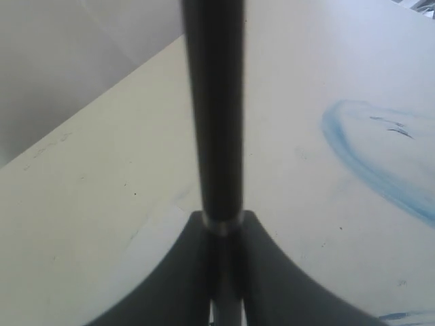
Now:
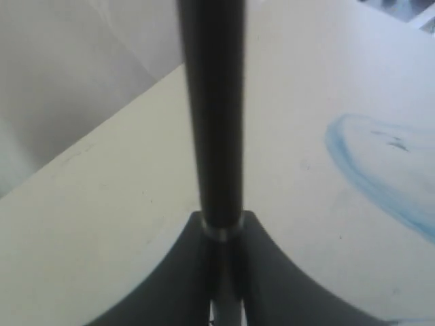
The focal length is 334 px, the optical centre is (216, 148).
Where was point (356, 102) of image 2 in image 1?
[352, 87]
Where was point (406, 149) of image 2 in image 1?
[406, 134]
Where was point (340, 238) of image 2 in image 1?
[341, 229]
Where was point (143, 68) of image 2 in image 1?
[123, 52]
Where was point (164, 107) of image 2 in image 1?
[147, 94]
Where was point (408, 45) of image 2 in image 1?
[405, 27]
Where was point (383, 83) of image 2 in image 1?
[379, 66]
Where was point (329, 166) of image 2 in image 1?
[326, 154]
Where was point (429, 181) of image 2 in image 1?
[431, 168]
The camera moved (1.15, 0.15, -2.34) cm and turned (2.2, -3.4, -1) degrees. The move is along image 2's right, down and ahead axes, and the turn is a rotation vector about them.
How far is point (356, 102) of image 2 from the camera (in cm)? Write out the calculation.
In image 1: (352, 87)
Lens distortion: small
Corrected for the turn = (352, 87) rotated by (-2.2, 3.4, 1) degrees = (376, 101)
Shift in x = 376 - 356 = 20 px
Pixels from centre = 376 - 216 = 160 px
Depth = (focal length * move right - pixels from centre * move ahead) / shift = (334 * 1.15 - 160 * (-2.34)) / 20 = (384.1 - (-374.4)) / 20 = 758.5 / 20 = 37.9 cm
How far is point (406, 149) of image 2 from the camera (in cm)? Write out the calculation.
In image 1: (406, 134)
Lens distortion: small
Corrected for the turn = (406, 134) rotated by (-2.2, 3.4, 1) degrees = (433, 150)
Shift in x = 433 - 406 = 27 px
Pixels from centre = 433 - 216 = 217 px
Depth = (focal length * move right - pixels from centre * move ahead) / shift = (334 * 1.15 - 217 * (-2.34)) / 27 = (384.1 - (-507.78)) / 27 = 891.88 / 27 = 33.0 cm
